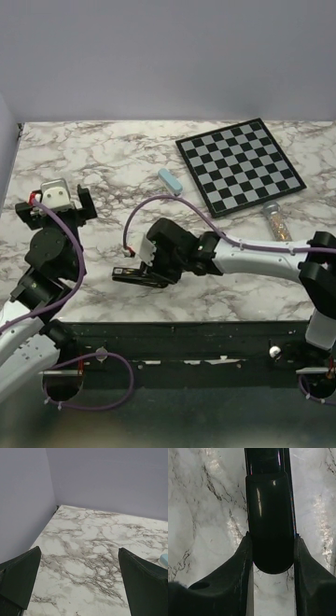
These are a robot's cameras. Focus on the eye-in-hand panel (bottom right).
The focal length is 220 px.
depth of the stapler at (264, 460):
126mm.
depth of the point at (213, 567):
208mm.
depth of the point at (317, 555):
195mm.
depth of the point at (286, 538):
130mm.
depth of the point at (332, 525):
185mm.
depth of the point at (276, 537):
130mm.
